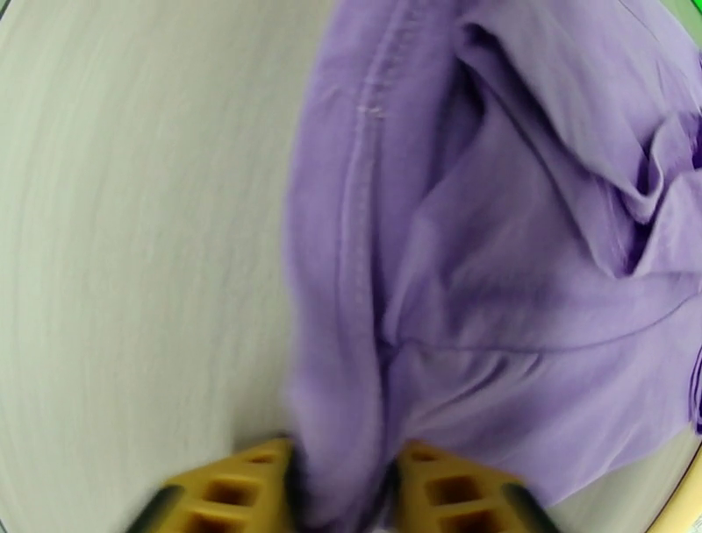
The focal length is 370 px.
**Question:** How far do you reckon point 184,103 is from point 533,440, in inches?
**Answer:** Around 5.5 in.

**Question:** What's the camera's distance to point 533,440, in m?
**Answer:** Around 0.098 m.

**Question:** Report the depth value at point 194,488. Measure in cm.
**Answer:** The depth is 6.0 cm.

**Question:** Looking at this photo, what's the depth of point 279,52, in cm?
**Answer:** I'd estimate 7.7 cm.

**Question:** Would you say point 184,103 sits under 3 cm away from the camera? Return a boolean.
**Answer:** false

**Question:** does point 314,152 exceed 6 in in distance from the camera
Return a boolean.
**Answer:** false

